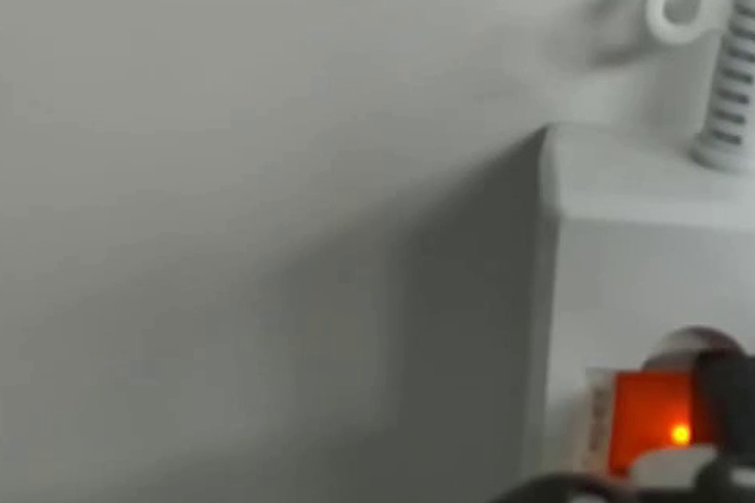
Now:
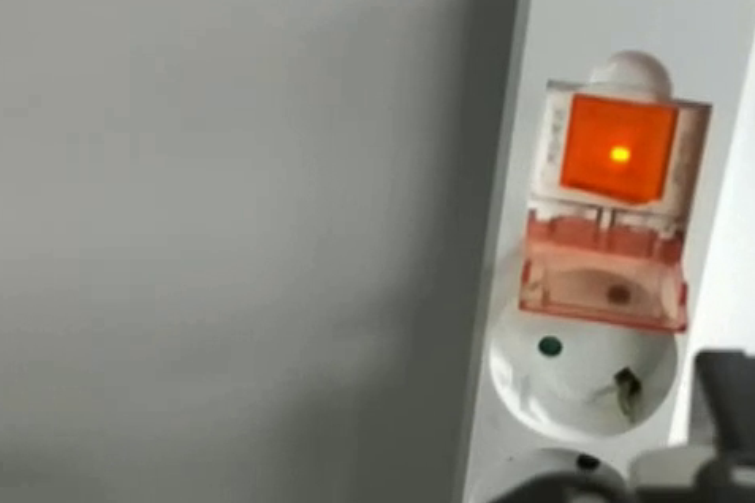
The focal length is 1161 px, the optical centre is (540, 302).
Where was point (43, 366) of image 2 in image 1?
out of view
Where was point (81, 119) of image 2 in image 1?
[8, 381]
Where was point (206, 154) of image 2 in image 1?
[164, 410]
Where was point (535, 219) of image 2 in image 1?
out of view
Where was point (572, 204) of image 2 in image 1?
hidden
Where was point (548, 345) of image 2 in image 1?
out of view
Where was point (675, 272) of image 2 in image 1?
out of view
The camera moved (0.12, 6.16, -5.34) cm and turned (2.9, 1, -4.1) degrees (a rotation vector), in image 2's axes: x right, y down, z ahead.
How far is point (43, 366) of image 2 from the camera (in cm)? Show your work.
In image 1: out of view, so can't triangulate
Depth ≈ 29.8 cm
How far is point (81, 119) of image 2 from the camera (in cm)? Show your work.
In image 1: (8, 381)
Lens distortion: small
Corrected for the turn = (8, 381) rotated by (-2.9, -1, 4.1) degrees = (-25, 402)
Disparity in y = 402 - 119 = 283 px
Pixels from centre = 402 - 302 = 100 px
Depth = (focal length * move down - pixels from centre * move ahead) / disparity = (1161 * 6.16 - 100 * (-5.34)) / 283 = (7151.76 - (-534)) / 283 = 7685.76 / 283 = 27.2 cm
